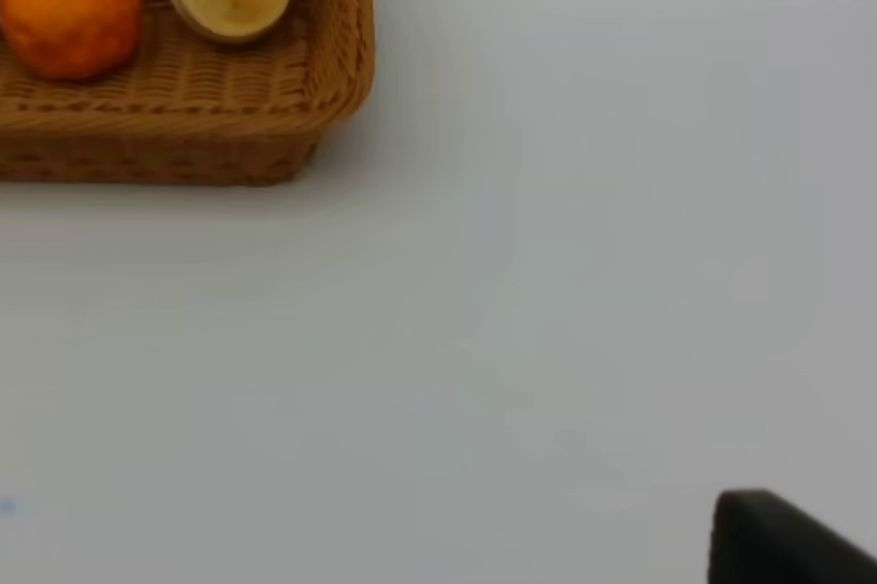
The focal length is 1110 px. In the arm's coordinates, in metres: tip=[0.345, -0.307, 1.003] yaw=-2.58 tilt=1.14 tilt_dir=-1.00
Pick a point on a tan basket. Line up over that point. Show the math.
Tan basket: at (201, 111)
Spot straight below the gripper: below the image
Offset right in the image ≈ -0.045 m
Offset up in the image ≈ 0.368 m
Image right, in the arm's axes = (cos(yaw), sin(yaw)) = (cos(-2.58), sin(-2.58)) = (-0.846, -0.533)
Image up, in the arm's axes = (-sin(yaw), cos(yaw)) = (0.533, -0.846)
Move = offset right * image right + offset up * image up = -0.045 * (-0.846, -0.533) + 0.368 * (0.533, -0.846) = (0.234, -0.287) m
Target = tip + move = (0.345, -0.307) + (0.234, -0.287) = (0.579, -0.594) m
Length of the move = sqrt(0.234^2 + (-0.287)^2) = 0.370 m
Lined up before the move (within 0.02 m)? 0.370 >= 0.02, so no
